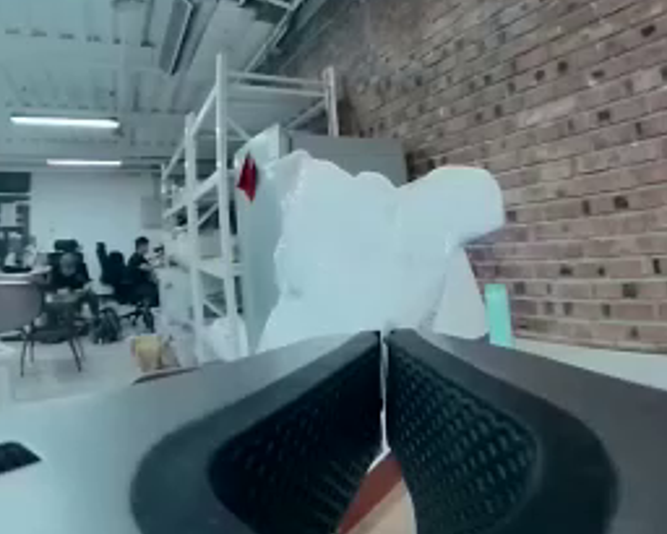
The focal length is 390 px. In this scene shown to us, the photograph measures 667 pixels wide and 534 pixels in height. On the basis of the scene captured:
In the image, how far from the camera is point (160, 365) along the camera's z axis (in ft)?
10.832

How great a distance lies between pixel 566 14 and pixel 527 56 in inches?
7.07

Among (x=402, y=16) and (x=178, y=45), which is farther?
(x=178, y=45)

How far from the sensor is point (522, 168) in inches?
43.44

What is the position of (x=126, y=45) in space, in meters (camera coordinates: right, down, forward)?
(-1.872, -1.763, 2.895)

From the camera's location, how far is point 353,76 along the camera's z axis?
6.027 ft

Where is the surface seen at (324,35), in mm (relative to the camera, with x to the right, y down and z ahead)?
(-89, -1338, 2043)

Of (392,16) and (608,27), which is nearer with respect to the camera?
(608,27)

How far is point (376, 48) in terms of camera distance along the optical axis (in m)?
1.634

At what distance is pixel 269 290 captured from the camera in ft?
4.608

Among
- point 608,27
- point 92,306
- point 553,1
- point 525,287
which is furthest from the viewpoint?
point 92,306

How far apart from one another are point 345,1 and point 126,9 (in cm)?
126.1

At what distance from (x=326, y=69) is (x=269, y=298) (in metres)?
1.223

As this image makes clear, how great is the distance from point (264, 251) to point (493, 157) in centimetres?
85.1

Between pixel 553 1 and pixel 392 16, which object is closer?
pixel 553 1

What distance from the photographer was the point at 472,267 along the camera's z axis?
53.81 inches

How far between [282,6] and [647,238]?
7.086ft

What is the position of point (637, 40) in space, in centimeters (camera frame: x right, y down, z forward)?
(76.8, -52.4, 69.4)

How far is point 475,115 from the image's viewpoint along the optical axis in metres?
1.220

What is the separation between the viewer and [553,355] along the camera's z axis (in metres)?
1.058

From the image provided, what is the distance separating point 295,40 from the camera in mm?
2391

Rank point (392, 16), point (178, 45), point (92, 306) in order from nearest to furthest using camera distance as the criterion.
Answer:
point (392, 16)
point (178, 45)
point (92, 306)

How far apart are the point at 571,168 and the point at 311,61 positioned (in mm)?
1815
